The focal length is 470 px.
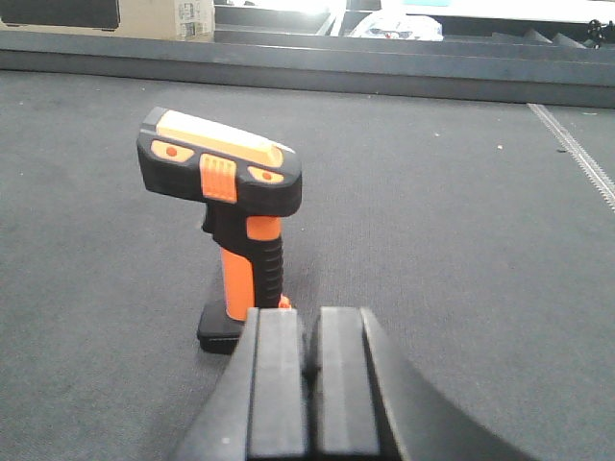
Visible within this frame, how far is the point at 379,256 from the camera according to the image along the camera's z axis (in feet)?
1.59

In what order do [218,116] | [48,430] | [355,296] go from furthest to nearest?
[218,116] → [355,296] → [48,430]

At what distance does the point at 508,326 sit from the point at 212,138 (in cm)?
29.2

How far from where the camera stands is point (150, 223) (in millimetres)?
530

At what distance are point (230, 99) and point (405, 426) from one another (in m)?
0.85

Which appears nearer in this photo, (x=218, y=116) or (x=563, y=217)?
(x=563, y=217)

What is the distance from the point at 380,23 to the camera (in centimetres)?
156.5

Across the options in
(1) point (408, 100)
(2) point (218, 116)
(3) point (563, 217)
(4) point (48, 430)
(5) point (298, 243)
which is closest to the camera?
(4) point (48, 430)

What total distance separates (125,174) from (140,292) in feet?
0.80

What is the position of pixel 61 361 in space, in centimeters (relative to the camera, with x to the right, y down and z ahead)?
(-18.9, 11.3, 36.7)

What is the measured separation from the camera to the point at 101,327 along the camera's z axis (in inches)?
15.62

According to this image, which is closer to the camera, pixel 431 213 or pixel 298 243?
pixel 298 243

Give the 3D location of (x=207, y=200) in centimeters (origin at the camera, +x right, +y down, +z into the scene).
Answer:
(-6.2, -0.9, 29.5)

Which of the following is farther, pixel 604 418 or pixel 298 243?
pixel 298 243

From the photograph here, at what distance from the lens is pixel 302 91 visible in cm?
91.8

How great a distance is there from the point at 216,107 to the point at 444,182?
42.9 centimetres

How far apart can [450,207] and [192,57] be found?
0.60 meters

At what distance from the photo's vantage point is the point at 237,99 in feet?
2.87

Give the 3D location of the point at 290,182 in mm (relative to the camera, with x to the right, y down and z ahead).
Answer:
(-11, -19, 293)

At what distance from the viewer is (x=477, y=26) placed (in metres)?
1.76

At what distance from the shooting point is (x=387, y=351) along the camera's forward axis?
0.315 ft

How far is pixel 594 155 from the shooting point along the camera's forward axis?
698 mm

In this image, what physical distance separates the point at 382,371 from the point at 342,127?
712 millimetres
